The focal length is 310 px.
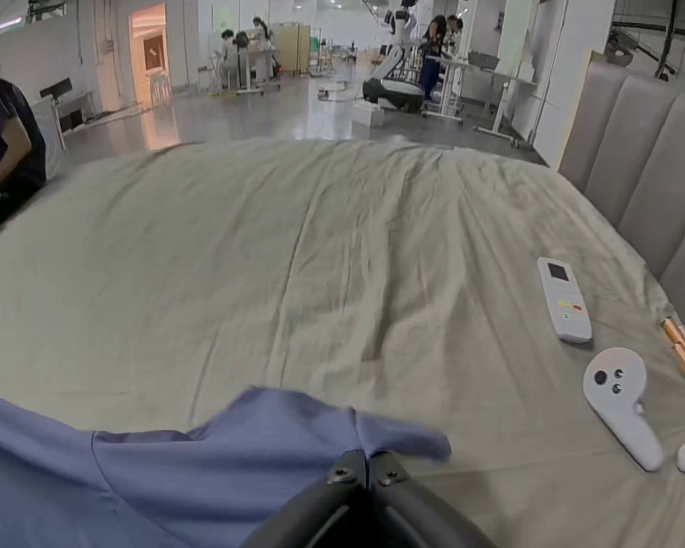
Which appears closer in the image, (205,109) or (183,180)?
(183,180)

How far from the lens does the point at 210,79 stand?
520.5cm

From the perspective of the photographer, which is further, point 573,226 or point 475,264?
point 573,226

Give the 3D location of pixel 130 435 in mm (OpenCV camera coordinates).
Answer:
(-186, 128, 205)

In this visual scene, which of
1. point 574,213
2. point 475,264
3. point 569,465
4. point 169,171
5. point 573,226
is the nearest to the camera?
point 569,465

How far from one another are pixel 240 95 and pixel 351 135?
324.4cm

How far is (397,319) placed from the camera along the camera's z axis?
0.307 meters

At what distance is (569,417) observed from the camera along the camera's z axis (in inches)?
8.48

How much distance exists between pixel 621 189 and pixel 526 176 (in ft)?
0.791

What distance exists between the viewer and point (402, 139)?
2515 millimetres

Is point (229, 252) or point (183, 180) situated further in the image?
point (183, 180)

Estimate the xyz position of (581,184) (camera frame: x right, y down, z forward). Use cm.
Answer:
(57.2, -24.4, 60.6)

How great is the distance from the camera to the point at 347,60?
18.185 ft

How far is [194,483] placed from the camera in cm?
16.0

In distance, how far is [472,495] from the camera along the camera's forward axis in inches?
6.89

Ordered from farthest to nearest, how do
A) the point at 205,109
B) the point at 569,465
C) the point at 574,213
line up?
the point at 205,109, the point at 574,213, the point at 569,465

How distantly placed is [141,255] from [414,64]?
14.501 ft

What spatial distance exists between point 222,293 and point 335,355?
0.493ft

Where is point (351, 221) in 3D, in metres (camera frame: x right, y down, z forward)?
(0.012, -0.076, 0.447)

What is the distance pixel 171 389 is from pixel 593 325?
46.9cm

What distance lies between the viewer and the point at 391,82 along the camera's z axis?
127.71 inches

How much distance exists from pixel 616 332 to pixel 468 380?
0.239 m

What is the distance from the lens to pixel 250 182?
1.828 feet
